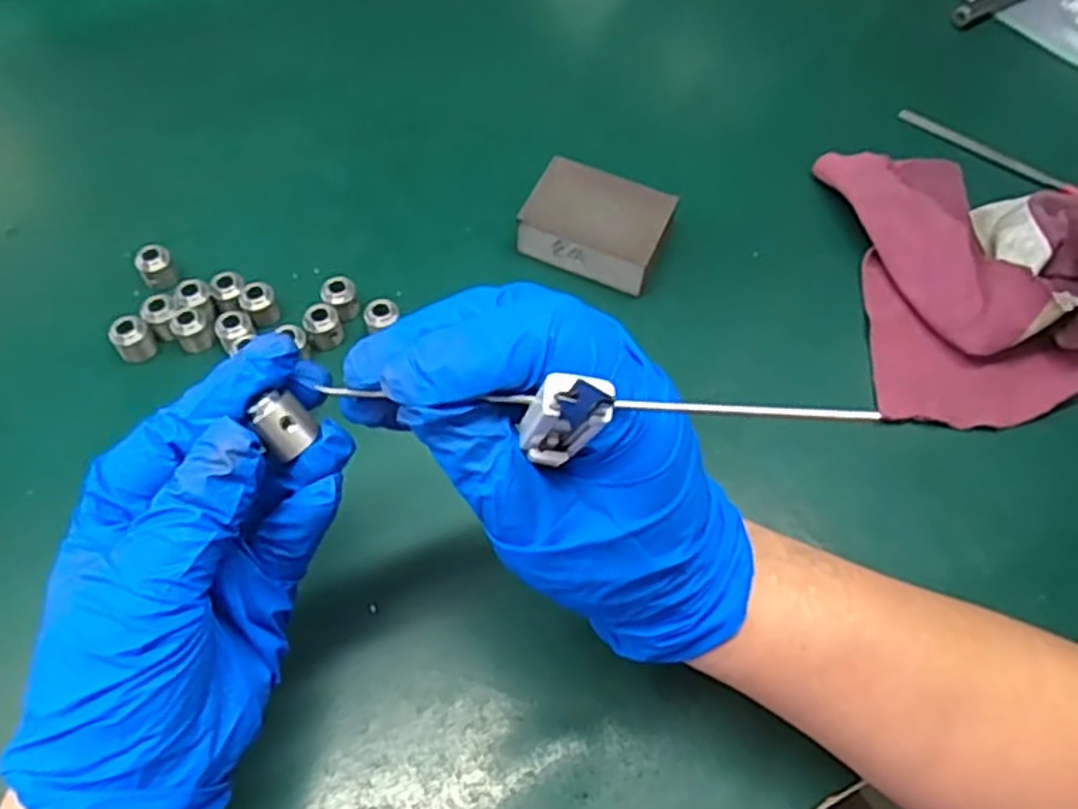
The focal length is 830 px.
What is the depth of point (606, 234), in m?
0.401
